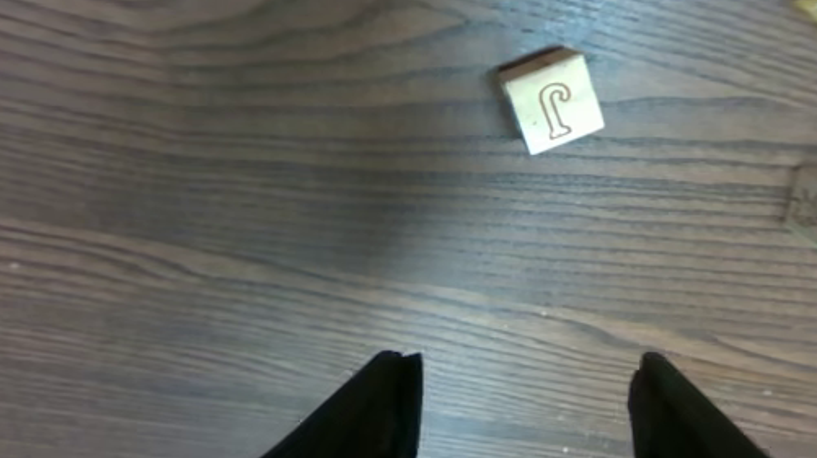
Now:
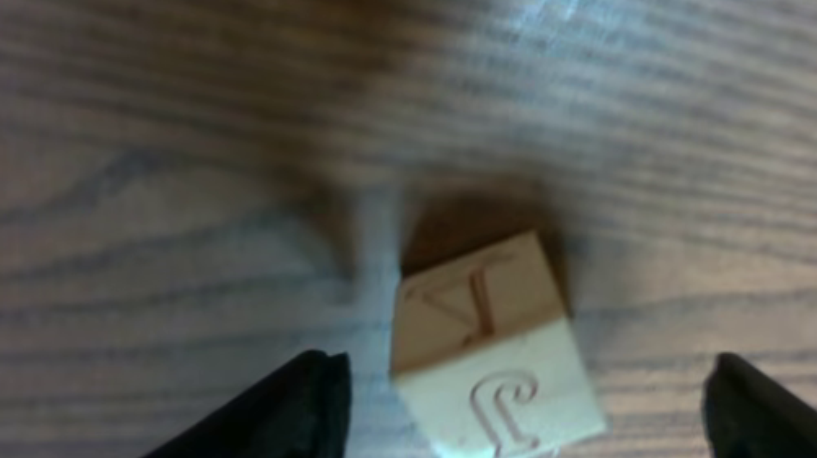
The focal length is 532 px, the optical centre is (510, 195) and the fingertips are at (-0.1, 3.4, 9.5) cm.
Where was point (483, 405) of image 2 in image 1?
[545, 101]
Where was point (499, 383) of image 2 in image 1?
[553, 89]
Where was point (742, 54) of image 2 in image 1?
out of view
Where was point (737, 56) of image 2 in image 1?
out of view
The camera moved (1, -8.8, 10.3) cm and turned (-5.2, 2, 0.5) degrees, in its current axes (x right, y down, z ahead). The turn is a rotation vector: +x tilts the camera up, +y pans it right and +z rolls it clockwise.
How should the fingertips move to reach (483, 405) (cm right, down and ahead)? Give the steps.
Match in image 1: (545, 101)
Lens distortion: small
With the camera's turn undone = (545, 101) rotated by (5.2, -2, -0.5) degrees = (526, 50)
Disparity in y = 50 - 405 = -355 px
Pixels from centre = 50 - 195 = -145 px
Depth = (focal length × move down - pixels from centre × move ahead) / disparity = (532 × (-8.8) - (-145) × 10.3) / (-355) = (-4681.6 - (-1493.5)) / (-355) = -3188.1 / (-355) = 9.0 cm
Right of the camera = (x - centre x) × depth / focal length = (483 - 510) × 9.0 / 532 = -0.5 cm
Down from the camera = (y - centre y) × depth / focal length = (405 - 195) × 9.0 / 532 = 3.6 cm
Offset = (right, down, depth) - fingertips = (-0.5, 3.6, 9.0) - (-0.1, 3.4, 9.5) = (-0.4, 0.2, -0.5) cm
Would closing now pinch that exact spot? yes
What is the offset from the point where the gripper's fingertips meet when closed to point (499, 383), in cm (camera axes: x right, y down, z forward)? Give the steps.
Match in image 1: (553, 89)
Lens distortion: small
With the camera's turn undone = (553, 89) rotated by (5.2, -2, -0.5) degrees = (534, 38)
Disparity in y = 38 - 383 = -345 px
Pixels from centre = 38 - 195 = -157 px
Depth = (focal length × move down - pixels from centre × move ahead) / disparity = (532 × (-8.8) - (-157) × 10.3) / (-345) = (-4681.6 - (-1617.1)) / (-345) = -3064.5 / (-345) = 8.9 cm
Right of the camera = (x - centre x) × depth / focal length = (499 - 510) × 8.9 / 532 = -0.2 cm
Down from the camera = (y - centre y) × depth / focal length = (383 - 195) × 8.9 / 532 = 3.1 cm
Offset = (right, down, depth) - fingertips = (-0.2, 3.1, 8.9) - (-0.1, 3.4, 9.5) = (-0.1, -0.3, -0.6) cm
Would closing now pinch that exact spot? yes
